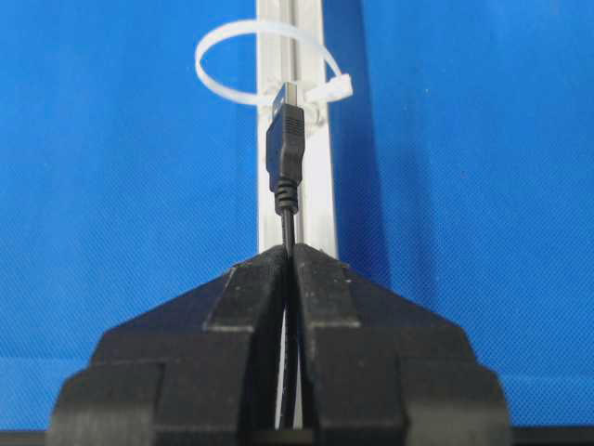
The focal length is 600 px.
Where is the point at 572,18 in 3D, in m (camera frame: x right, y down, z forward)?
(0.138, -0.106, 0.298)

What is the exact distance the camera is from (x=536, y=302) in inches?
9.46

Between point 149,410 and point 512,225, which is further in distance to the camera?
point 512,225

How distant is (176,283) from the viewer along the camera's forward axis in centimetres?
24.5

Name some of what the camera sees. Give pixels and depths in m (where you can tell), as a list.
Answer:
- wire [289, 227]
- silver frame bar [316, 199]: 0.227 m

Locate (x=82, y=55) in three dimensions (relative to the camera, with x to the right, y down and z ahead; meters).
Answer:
(-0.103, -0.086, 0.294)

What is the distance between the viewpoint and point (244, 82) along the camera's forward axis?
286 mm

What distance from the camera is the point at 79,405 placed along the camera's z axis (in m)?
0.078

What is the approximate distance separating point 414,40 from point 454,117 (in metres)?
0.047

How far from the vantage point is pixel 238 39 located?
0.297m

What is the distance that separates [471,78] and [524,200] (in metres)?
0.066

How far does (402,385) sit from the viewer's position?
7.9cm

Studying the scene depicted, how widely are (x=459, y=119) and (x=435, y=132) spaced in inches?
0.53

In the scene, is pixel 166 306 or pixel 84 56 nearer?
pixel 166 306

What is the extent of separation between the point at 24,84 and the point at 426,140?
0.191 m

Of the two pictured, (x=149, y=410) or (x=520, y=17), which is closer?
(x=149, y=410)

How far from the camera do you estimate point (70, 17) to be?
30.4cm

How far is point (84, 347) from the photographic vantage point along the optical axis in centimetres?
23.4
